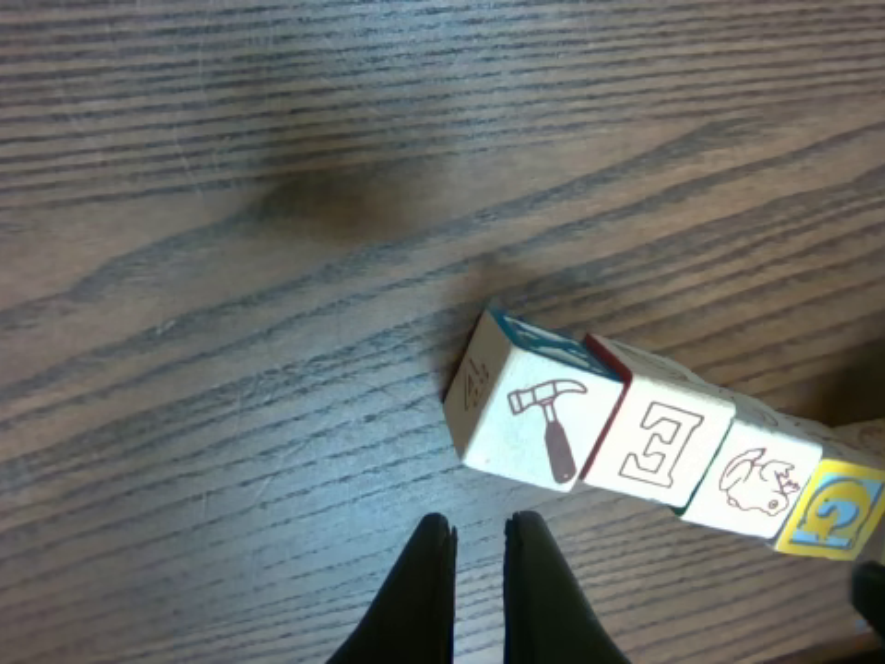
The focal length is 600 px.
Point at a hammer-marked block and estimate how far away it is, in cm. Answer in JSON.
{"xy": [531, 397], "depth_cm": 13.1}
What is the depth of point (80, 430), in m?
0.146
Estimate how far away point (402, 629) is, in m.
0.061
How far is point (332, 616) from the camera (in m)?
0.178
